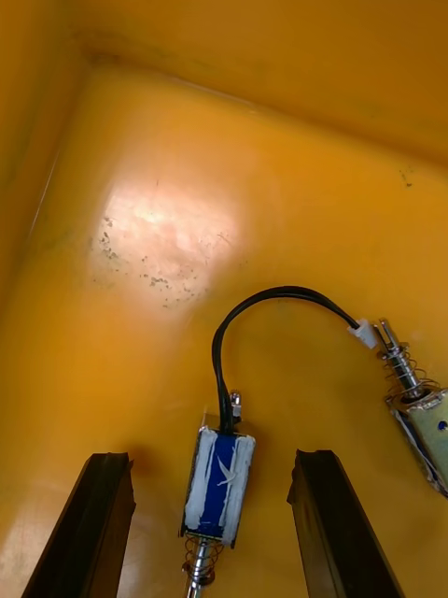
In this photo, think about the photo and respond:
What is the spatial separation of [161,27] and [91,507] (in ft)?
0.40

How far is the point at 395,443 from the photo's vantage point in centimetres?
11.1

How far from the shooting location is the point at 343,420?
111mm

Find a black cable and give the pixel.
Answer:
(271,293)

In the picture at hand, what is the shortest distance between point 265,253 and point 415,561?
0.10 metres

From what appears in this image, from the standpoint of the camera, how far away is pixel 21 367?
0.375 ft

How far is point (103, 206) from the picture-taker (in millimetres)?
116

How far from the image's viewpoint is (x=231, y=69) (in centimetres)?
10.4

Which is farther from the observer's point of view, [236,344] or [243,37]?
[236,344]

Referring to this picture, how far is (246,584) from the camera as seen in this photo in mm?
110

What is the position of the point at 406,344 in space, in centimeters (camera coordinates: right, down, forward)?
(5.5, 1.6, 10.6)

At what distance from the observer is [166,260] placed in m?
0.12

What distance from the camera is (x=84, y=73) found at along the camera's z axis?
4.56 inches

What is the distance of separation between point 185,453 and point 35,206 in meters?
0.09

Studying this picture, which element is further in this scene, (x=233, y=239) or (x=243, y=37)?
(x=233, y=239)

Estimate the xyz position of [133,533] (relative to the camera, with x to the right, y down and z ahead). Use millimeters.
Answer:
(-25, 75, 112)

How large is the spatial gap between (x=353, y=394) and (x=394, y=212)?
0.06 metres
